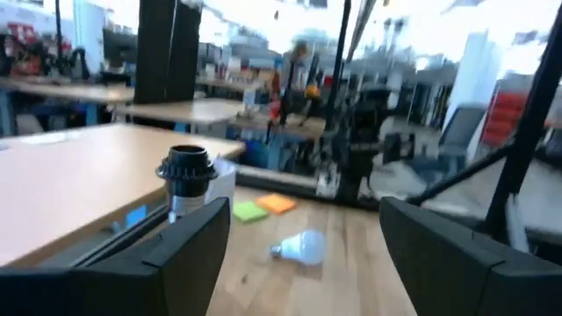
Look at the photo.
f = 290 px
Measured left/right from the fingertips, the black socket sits 9.1 centimeters left.
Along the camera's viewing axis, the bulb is 49.8 centimeters out.
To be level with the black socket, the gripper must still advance 12.2 centimeters.
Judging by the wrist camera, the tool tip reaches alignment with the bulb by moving down.
